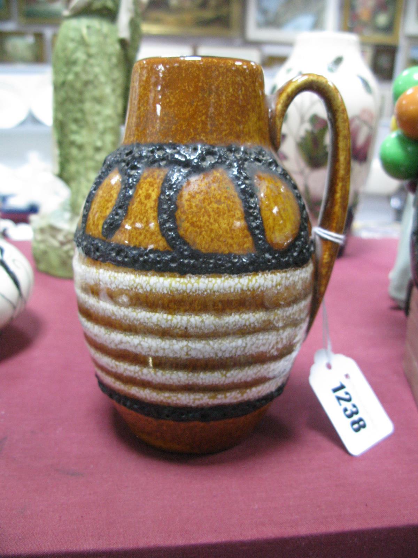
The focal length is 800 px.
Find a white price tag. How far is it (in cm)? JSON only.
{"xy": [349, 401], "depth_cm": 42.6}
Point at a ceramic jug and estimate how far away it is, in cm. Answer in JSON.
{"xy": [202, 252], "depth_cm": 35.8}
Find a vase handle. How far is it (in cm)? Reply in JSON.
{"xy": [335, 170], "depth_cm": 40.3}
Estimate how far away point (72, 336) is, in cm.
55.6
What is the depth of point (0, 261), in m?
0.508
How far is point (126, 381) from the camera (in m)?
0.387
